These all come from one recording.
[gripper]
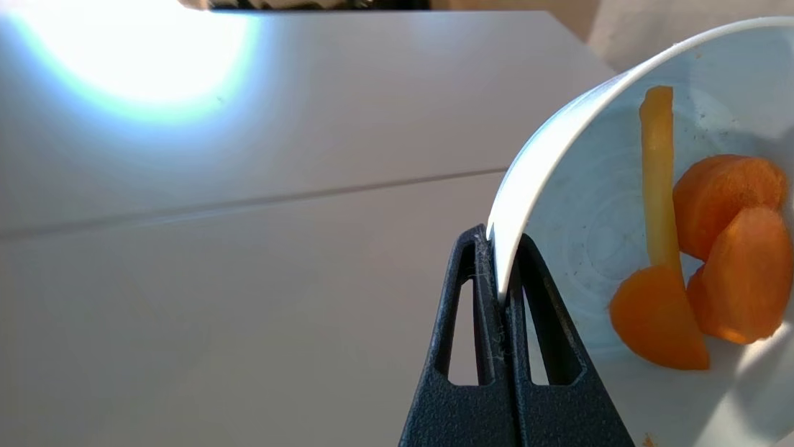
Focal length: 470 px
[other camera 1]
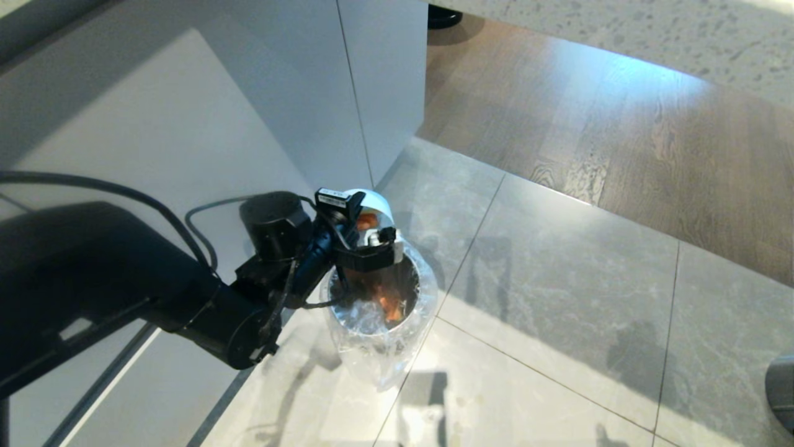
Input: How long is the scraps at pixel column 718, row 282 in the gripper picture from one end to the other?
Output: It's about 5.0 cm long.
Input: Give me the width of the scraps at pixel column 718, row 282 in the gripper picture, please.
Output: I'd say 3.2 cm.
